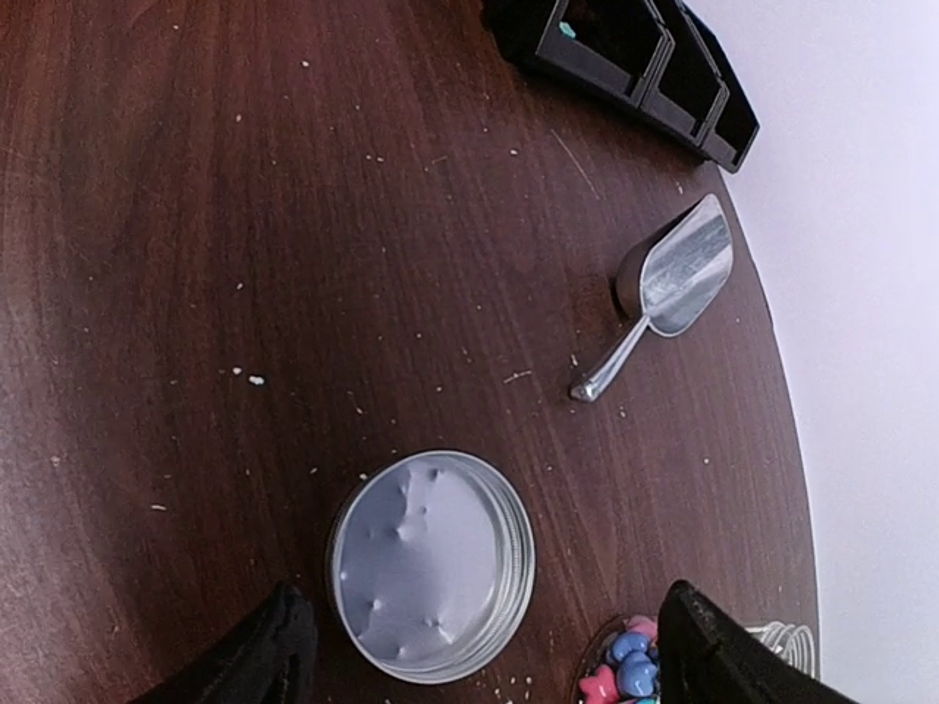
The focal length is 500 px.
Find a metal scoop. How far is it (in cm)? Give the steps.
Pixel: (685, 270)
Endpoints: (620, 267), (674, 336)
Apparent size = √((674 - 620)² + (336 - 267)²) = 88 px
Physical size ≈ 5.1 cm
Distance from the camera = focal length · physical size / apparent size = 500 · 5.1 / 88 = 29.0 cm
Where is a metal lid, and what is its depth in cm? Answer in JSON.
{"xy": [432, 571], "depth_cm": 17.2}
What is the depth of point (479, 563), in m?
0.184
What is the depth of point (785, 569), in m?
0.418
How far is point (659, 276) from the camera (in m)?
0.267
